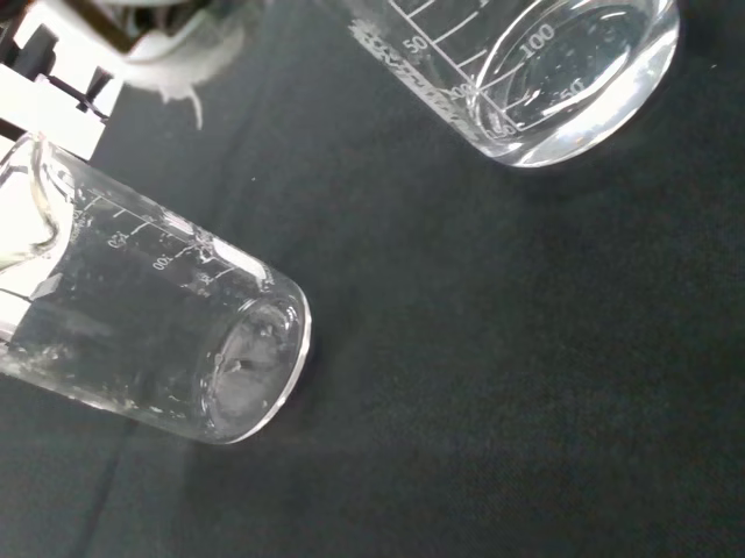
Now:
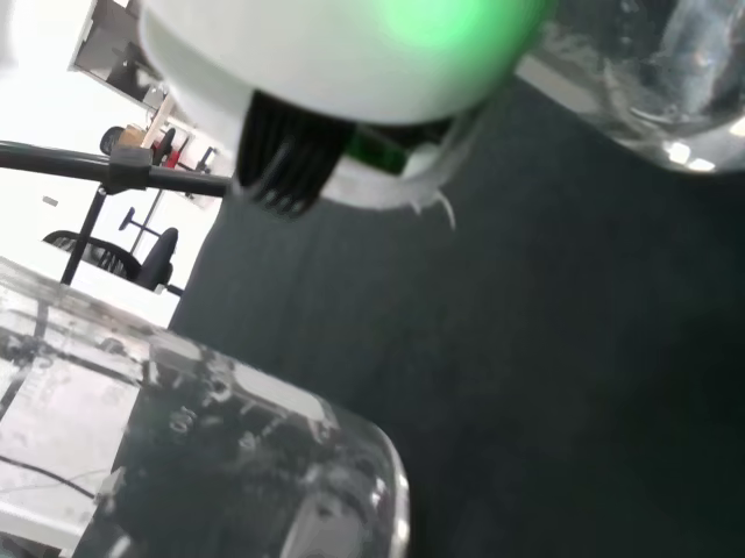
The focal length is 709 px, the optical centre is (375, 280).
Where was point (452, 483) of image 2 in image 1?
[337, 322]
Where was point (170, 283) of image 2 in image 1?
[53, 74]
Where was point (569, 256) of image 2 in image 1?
[425, 200]
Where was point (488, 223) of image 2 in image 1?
[383, 159]
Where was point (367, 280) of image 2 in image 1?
[292, 172]
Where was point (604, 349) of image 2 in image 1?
[431, 262]
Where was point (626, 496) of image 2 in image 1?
[424, 339]
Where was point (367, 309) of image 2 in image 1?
[290, 195]
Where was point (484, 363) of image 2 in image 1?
[366, 255]
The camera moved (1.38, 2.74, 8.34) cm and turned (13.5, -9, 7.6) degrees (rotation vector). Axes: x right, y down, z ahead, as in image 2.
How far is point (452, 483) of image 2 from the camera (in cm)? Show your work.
Match in image 1: (337, 322)
Lens distortion: small
Corrected for the turn = (337, 322) rotated by (-13.5, 9, -7.6) degrees = (467, 493)
Shift in x = 467 - 452 = 15 px
Pixels from centre = 467 - 375 = 92 px
Depth = (focal length · move right - pixels from centre · move ahead) / shift = (709 · 1.38 - 92 · 8.34) / 15 = (978.42 - 767.28) / 15 = 211.14 / 15 = 14.1 cm
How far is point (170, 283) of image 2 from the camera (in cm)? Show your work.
Match in image 1: (53, 74)
Lens distortion: small
Corrected for the turn = (53, 74) rotated by (-13.5, 9, -7.6) degrees = (176, 286)
Shift in x = 176 - 170 = 6 px, too small to triangulate
Estimated depth ≈ 365.8 cm
